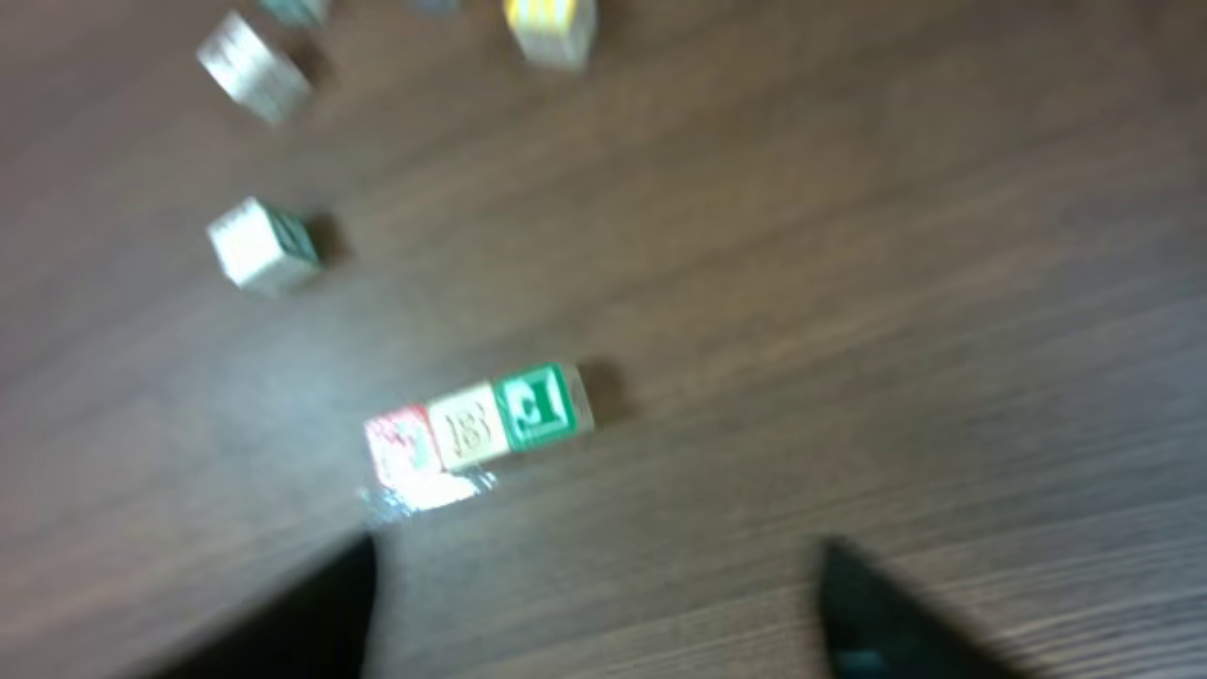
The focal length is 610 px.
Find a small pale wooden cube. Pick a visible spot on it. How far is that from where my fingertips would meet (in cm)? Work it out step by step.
Where the fingertips would meet: at (596, 562), depth ~ 9.5 cm
Small pale wooden cube: at (257, 234), depth ~ 28.5 cm
Ahead = object depth - fingertip depth = 28.5 - 9.5 = 19.0 cm
Right of the fingertips ~ -16.0 cm
Down from the fingertips ~ -8.3 cm
Straight-line distance = sqrt(ahead**2 + right**2 + down**2) = sqrt(19.0**2 + (-16.0)**2 + (-8.3)**2) = 26.2 cm
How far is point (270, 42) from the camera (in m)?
0.335
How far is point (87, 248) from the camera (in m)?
0.350
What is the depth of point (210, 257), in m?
0.328
